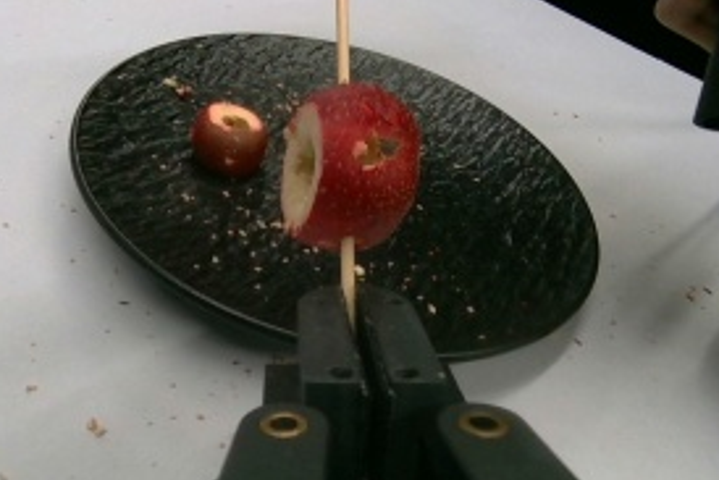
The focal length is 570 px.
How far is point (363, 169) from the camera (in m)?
0.085
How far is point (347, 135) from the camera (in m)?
0.085
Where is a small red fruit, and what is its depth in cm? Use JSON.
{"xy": [350, 158], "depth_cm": 8.5}
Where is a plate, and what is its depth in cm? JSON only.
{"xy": [489, 255], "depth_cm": 21.9}
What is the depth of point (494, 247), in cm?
22.3
